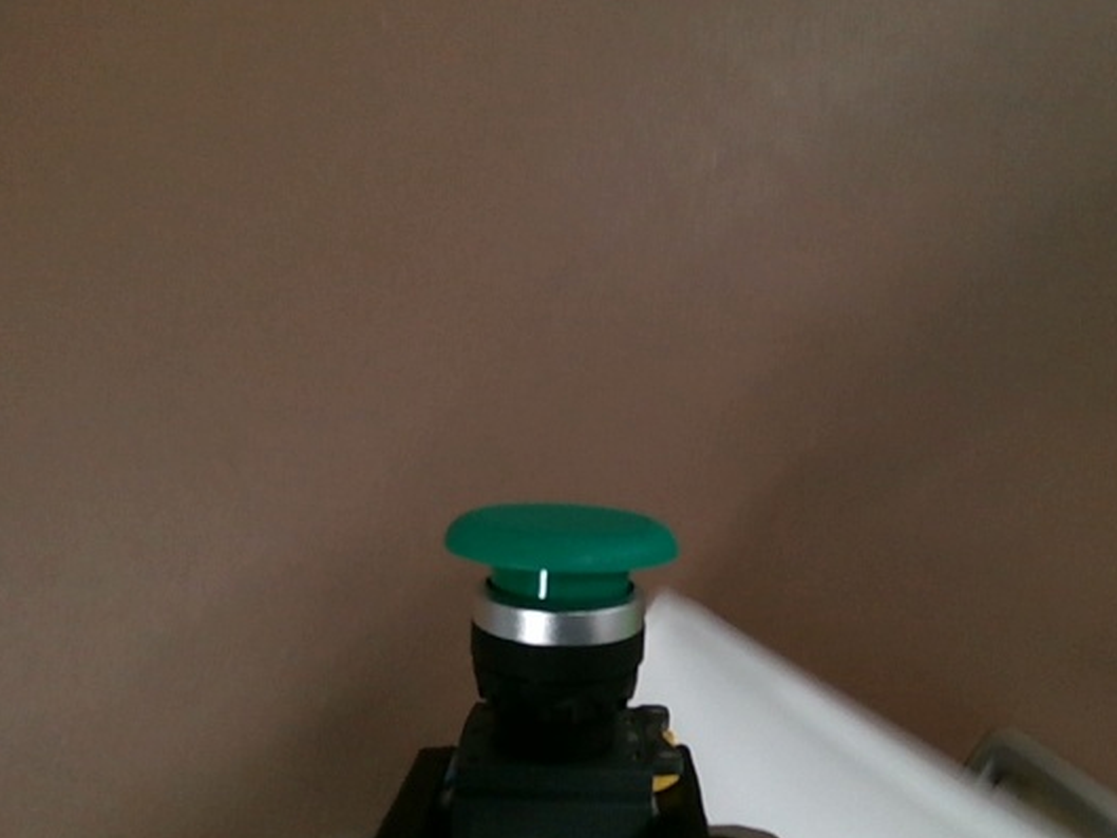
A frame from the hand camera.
Q1. Depth of the button from the viewer? Give it in centimeters. Say it as you would aloud.
A1. twelve centimetres

Q2. Actual length of the button, please. Give it in centimeters. Say it as you would aloud.
A2. three centimetres

Q3. From where this photo was taken, how far away is the drawer? Give it in centimeters. Say it as you would aloud.
A3. thirty-four centimetres

